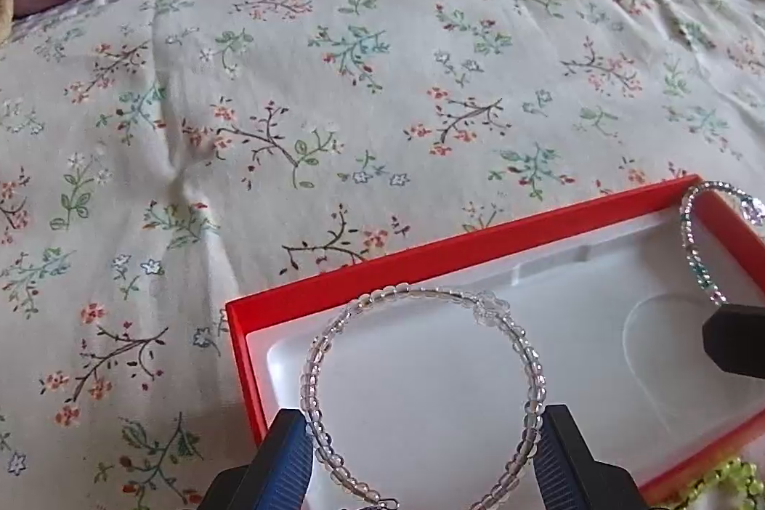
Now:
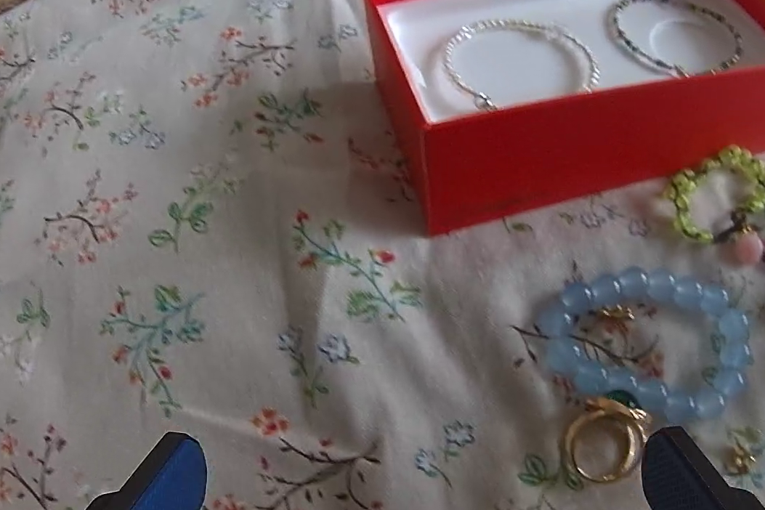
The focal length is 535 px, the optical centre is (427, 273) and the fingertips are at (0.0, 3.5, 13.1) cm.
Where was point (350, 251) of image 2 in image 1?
out of view
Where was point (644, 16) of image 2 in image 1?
[615, 301]
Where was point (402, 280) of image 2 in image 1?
out of view
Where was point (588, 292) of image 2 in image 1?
out of view
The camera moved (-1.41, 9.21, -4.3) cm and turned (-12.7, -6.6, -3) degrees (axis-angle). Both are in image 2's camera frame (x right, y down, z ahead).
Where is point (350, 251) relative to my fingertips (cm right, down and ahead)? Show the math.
Match in image 1: out of view, so can't triangulate
Depth by eye ≈ 18.6 cm
Right of the camera = (x − centre x) × depth ÷ focal length = (350 − 427) × 18.6 ÷ 535 = -2.7 cm
Down from the camera = (y − centre y) × depth ÷ focal length = (251 − 273) × 18.6 ÷ 535 = -0.8 cm
Offset = (right, down, depth) − fingertips = (-2.7, -0.8, 18.6) − (0.0, 3.5, 13.1) = (-2.7, -4.3, 5.5) cm
Would the fingertips close on that exact spot? no
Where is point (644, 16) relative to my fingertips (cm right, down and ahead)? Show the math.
Match in image 1: (615, 301)
Lens distortion: too large to triangulate
Depth by eye ≈ 20.8 cm
Right of the camera ≈ 9.8 cm
Down from the camera ≈ -11.7 cm
Offset = (right, down, depth) − fingertips = (9.8, -11.7, 20.8) − (0.0, 3.5, 13.1) = (9.8, -15.2, 7.7) cm
Would the fingertips close on that exact spot? no
